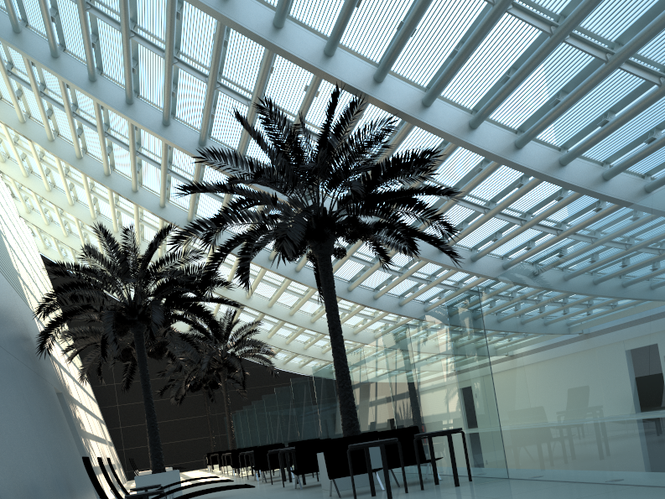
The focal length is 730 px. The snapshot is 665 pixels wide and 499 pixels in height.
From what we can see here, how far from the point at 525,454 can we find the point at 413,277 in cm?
1416

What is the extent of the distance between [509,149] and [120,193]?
14.5 meters

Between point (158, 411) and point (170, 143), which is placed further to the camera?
point (158, 411)

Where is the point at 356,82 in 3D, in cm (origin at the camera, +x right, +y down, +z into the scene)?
(44, -286, 1362)

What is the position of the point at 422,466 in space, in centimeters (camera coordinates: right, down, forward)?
(152, 366, 1200)

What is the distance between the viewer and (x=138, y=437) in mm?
40069

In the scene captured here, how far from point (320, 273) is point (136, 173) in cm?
1179

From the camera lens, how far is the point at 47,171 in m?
28.8

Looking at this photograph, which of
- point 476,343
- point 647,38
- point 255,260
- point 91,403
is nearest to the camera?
point 476,343

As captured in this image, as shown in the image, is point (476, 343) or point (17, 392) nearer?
point (476, 343)

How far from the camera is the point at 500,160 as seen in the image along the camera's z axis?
14.1 m

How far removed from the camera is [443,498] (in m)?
8.28

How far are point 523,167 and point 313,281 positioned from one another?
12215 mm

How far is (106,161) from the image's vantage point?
23.5 meters

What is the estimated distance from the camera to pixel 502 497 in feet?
24.6

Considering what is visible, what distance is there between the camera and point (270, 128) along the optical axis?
12621mm

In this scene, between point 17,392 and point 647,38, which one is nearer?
point 647,38

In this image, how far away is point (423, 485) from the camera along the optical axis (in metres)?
9.62

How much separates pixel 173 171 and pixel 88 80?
12.5 feet

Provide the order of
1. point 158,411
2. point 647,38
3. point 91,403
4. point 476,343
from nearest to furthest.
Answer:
1. point 476,343
2. point 647,38
3. point 91,403
4. point 158,411

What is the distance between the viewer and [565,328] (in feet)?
26.1

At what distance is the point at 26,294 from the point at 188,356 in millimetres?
10513

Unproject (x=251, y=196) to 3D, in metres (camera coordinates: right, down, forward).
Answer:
(-1.38, -0.86, 12.95)
